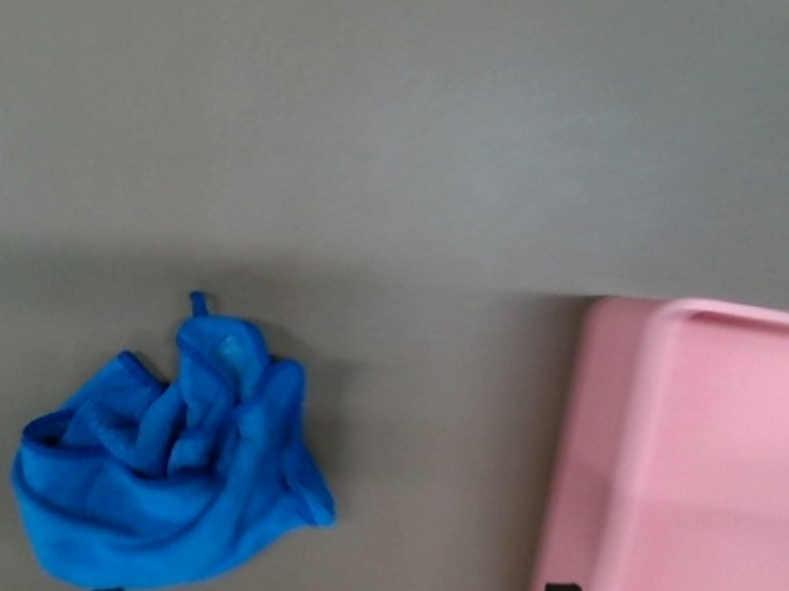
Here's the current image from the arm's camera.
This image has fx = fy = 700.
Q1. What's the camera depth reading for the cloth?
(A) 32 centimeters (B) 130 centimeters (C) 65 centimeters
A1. A

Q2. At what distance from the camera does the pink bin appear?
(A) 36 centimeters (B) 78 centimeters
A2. A

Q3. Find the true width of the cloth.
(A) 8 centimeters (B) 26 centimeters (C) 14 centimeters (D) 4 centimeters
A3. C

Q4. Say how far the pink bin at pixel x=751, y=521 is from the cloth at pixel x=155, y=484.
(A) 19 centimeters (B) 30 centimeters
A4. B

